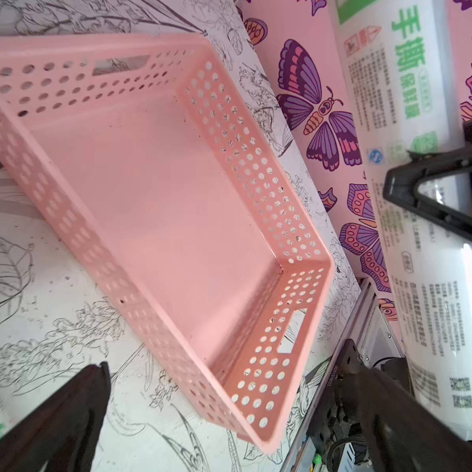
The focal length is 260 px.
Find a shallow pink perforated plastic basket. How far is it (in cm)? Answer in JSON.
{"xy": [137, 153], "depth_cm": 30.2}
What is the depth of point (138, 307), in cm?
21.1
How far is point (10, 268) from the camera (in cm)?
19.9
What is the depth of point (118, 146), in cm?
28.8
